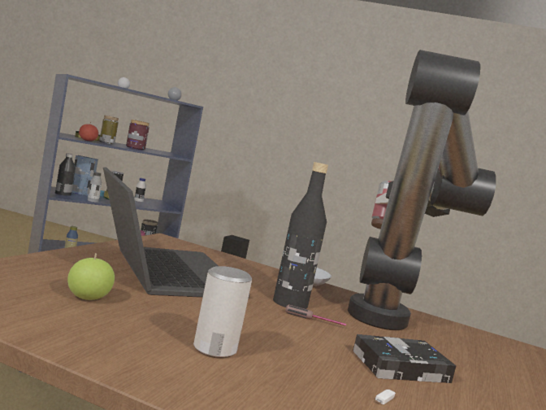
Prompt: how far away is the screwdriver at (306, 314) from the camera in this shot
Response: Approx. 0.991 m

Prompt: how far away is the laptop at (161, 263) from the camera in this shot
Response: Approx. 1.133 m

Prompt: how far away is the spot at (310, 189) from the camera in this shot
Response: Approx. 1.038 m

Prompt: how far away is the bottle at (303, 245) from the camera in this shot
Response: Approx. 1.025 m

